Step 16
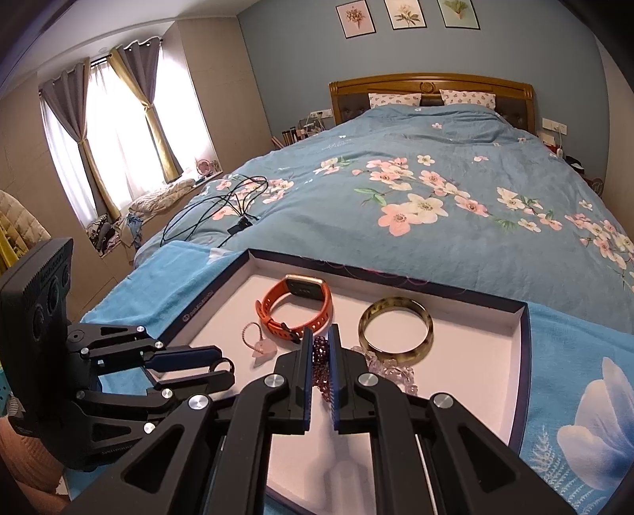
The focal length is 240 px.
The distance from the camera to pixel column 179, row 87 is 1640 millimetres.
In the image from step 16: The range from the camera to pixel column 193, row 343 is 229 millimetres.
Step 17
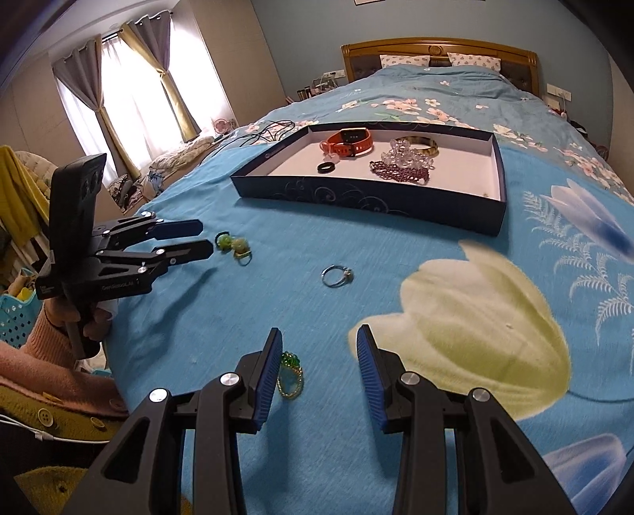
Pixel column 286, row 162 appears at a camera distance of 344 millimetres.
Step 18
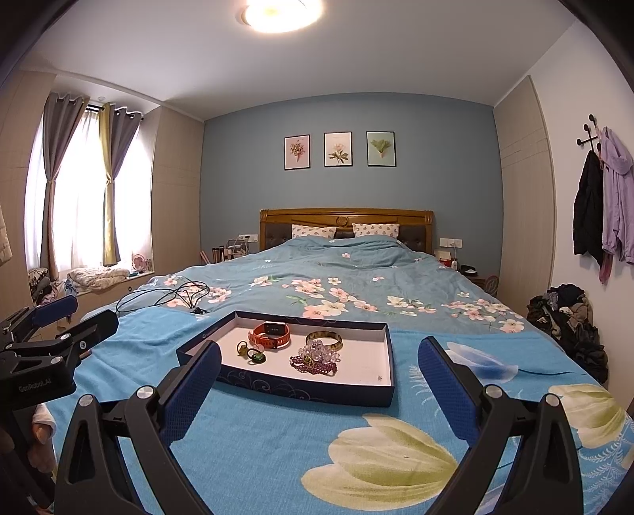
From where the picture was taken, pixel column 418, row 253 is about 1969 millimetres away.
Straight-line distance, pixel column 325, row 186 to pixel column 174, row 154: 1841 millimetres.
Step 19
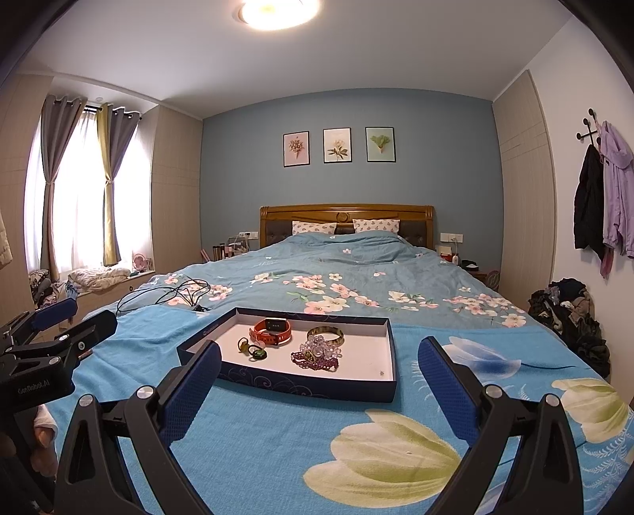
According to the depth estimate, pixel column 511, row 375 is 241 millimetres from the camera.
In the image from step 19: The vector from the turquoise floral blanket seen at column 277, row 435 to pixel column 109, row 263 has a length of 2709 millimetres.
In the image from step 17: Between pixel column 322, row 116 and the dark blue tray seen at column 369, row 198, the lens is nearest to the dark blue tray seen at column 369, row 198.
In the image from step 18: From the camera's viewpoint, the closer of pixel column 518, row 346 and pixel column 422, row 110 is pixel column 518, row 346.
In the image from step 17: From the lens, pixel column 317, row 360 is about 131 millimetres away.
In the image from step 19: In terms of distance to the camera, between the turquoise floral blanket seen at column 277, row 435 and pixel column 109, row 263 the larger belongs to pixel column 109, row 263.
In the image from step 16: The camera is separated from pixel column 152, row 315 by 268 millimetres.
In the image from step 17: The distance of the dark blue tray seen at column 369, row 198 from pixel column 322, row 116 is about 943 millimetres.
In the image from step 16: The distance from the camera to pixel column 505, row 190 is 528 millimetres.
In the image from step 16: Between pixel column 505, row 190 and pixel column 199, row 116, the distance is 2525 millimetres.
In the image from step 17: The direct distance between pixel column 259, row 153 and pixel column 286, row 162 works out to 88 millimetres.
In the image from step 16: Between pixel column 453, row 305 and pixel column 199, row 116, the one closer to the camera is pixel column 453, row 305.
